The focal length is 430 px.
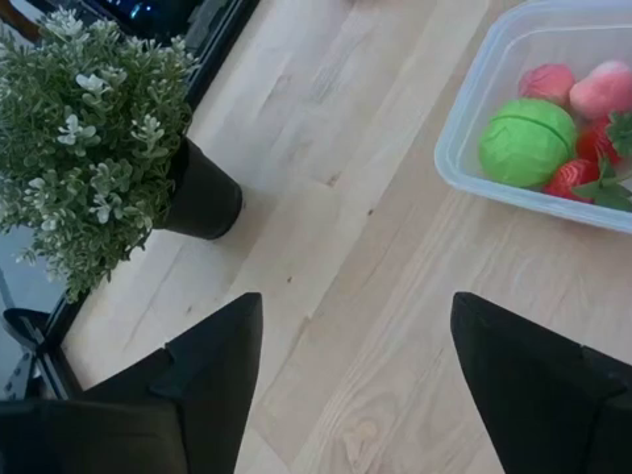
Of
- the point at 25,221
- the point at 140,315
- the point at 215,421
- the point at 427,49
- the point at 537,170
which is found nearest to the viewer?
the point at 215,421

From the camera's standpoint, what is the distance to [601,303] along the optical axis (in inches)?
8.65

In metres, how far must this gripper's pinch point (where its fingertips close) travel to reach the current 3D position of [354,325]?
0.194

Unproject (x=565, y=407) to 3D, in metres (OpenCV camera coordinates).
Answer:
(0.038, 0.026, 0.063)

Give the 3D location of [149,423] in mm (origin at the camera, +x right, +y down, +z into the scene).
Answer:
(-20, 23, 52)

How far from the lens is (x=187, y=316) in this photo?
400 millimetres

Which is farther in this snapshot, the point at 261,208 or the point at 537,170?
the point at 261,208

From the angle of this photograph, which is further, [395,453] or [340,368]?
[340,368]

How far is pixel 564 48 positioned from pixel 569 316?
0.522ft

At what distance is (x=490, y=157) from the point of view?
9.61 inches

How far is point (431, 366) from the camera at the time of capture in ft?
0.848

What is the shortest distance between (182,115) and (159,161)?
0.047 metres

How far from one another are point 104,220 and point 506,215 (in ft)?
0.841

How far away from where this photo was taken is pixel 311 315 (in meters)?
0.321

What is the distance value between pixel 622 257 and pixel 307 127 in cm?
26.8

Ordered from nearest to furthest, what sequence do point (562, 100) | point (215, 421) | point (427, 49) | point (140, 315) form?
1. point (215, 421)
2. point (562, 100)
3. point (427, 49)
4. point (140, 315)

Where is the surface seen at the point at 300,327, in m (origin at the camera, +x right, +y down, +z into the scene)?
(-0.011, 0.069, 0.323)

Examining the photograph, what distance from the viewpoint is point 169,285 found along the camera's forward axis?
0.431m

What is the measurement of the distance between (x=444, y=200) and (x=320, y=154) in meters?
0.126

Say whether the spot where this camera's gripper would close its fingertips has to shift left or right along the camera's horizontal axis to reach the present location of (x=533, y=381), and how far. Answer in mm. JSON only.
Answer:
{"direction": "right", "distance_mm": 25}

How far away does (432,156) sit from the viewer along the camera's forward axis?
12.16 inches

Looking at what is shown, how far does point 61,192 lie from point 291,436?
22.3 cm

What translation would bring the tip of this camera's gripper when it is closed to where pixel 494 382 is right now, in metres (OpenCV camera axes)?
(0.024, 0.009, -0.025)

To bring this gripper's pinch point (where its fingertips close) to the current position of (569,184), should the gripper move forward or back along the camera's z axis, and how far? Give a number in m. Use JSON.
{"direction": "forward", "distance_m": 0.110}

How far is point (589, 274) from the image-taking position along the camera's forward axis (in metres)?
0.227

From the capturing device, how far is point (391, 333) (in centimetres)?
28.0

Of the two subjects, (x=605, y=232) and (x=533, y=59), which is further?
(x=533, y=59)
